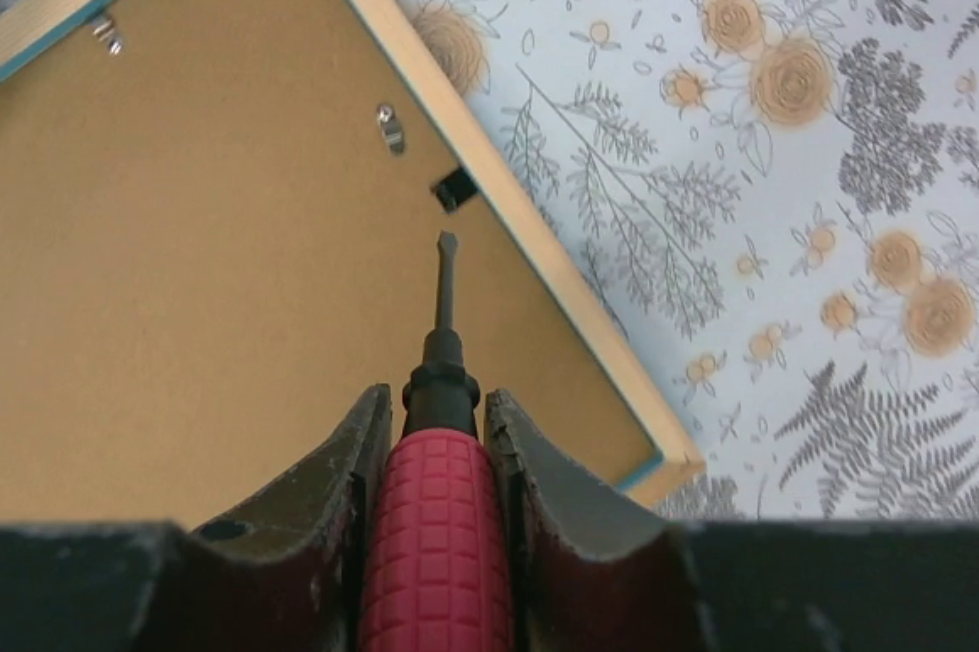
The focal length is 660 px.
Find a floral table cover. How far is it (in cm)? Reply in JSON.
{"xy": [738, 107], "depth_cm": 31.3}
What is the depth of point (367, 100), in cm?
28.5
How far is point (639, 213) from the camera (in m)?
0.316
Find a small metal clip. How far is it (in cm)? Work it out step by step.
Position in the image: (105, 31)
Opposite edges: (95, 19), (122, 49)
Size in pixels = √((122 − 95)² + (49 − 19)²) = 40 px
True size ≈ 1.5 cm
Distance = focal length × true size ÷ size in pixels = 660 × 1.5 ÷ 40 = 24.8 cm
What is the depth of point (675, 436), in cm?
31.3
